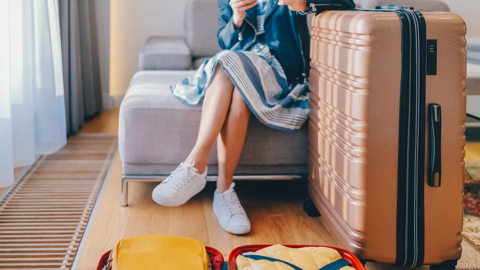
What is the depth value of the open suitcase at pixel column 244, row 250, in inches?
approx. 90.2in
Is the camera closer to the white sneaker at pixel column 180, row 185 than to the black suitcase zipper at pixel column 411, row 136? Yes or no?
no
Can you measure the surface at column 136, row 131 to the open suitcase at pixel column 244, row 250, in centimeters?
approx. 77.0cm
